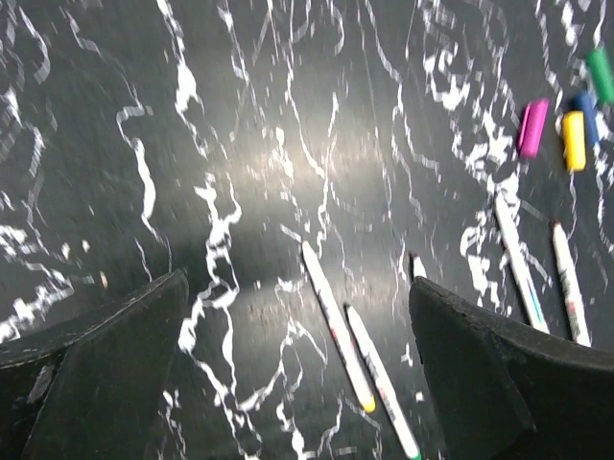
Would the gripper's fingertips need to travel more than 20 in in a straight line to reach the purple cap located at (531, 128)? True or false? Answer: false
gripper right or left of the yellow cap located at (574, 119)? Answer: left
